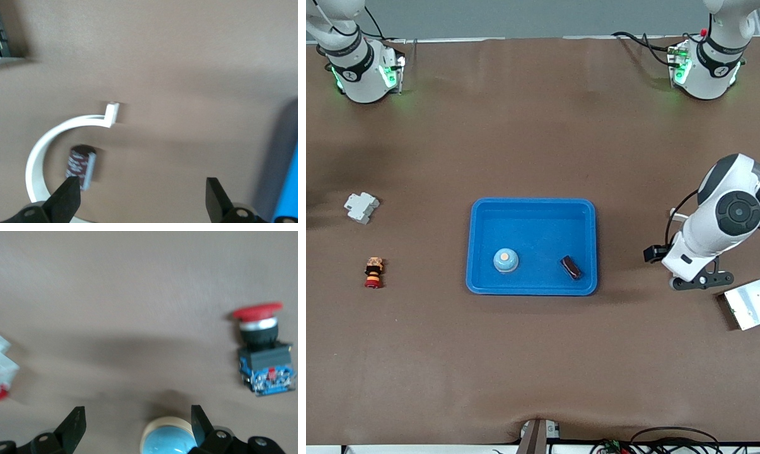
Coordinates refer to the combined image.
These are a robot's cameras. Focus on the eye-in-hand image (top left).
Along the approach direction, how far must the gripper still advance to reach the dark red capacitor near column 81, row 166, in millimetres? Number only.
73
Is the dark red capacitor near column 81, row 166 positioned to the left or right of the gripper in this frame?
left
